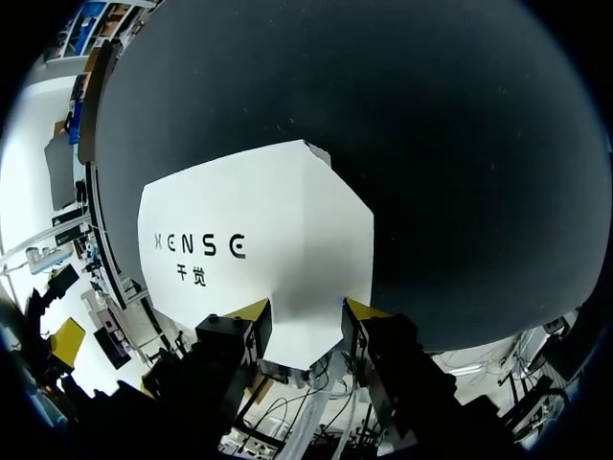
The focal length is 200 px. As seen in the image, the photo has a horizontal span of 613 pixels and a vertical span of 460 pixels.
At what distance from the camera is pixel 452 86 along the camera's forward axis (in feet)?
0.280

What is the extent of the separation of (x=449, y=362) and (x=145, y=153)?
1.726 m

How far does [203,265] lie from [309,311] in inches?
3.43

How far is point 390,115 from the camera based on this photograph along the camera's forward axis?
0.362 ft

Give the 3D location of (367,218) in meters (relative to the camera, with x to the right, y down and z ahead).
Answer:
(0.033, -0.007, 0.112)

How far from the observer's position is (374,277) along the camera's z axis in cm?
14.5

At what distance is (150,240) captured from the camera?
0.170 meters

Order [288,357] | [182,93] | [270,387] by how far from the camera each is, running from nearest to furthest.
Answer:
[288,357], [182,93], [270,387]

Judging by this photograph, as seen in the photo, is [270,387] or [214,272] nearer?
[214,272]

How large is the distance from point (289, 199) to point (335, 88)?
8.9 centimetres

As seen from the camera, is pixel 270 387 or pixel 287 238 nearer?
pixel 287 238

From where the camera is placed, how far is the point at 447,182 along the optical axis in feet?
0.356

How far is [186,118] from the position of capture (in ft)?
0.558

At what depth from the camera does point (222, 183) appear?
12.2cm

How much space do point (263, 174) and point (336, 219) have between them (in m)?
0.049

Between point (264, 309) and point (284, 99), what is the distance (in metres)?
0.146

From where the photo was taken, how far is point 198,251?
139 mm

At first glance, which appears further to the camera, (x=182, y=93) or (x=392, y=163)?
(x=182, y=93)

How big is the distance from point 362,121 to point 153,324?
12.969 ft

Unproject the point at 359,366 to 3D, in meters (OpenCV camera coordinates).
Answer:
(0.023, 0.062, 0.076)

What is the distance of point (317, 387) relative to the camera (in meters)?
0.774

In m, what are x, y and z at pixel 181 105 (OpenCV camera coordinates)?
(-0.149, -0.146, 0.168)

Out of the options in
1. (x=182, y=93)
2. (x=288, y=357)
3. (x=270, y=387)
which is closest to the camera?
(x=288, y=357)
